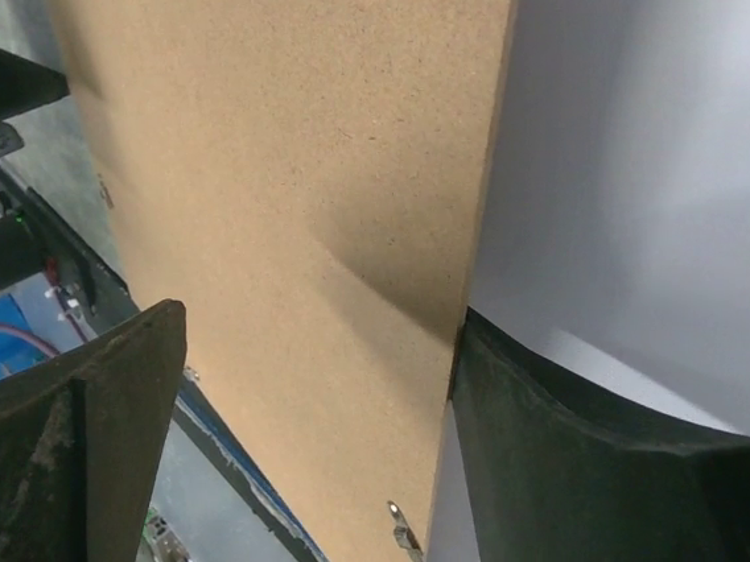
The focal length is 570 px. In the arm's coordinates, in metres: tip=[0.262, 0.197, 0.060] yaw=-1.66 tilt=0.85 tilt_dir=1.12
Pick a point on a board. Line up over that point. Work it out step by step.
Board: at (287, 54)
Spot straight below the gripper: (369, 279)
Offset right in the picture ≈ -0.034 m
Offset up in the picture ≈ 0.054 m
Picture right, in the arm's axes = (cos(yaw), sin(yaw)) = (cos(-1.66), sin(-1.66)) = (-0.089, -0.996)
Picture up, in the arm's axes = (-sin(yaw), cos(yaw)) = (0.996, -0.089)
Move = offset right × picture right + offset up × picture up = -0.034 × (-0.089, -0.996) + 0.054 × (0.996, -0.089) = (0.057, 0.029) m
Goal = tip + move = (0.262, 0.197) + (0.057, 0.029) = (0.319, 0.226) m
Distance to move = √(0.057² + 0.029²) = 0.064 m
Lined up already (within 0.02 m)? 0.064 ≥ 0.02, so no
